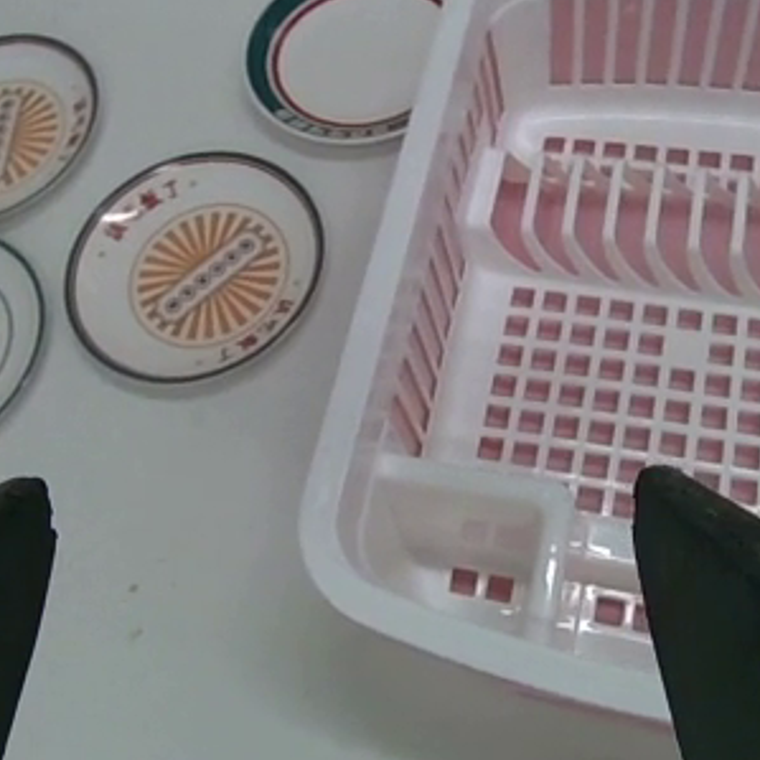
If someone looks at a mirrored copy of this photo, which side, left or right, should they search for the dish rack near x=735, y=217?

Left.

If the dish rack near x=735, y=217 were pushed to the right in the image, would it end up nearer the photo's centre?

No.

Which side of the image is free of the plate near x=194, y=268, right or left?

Right.

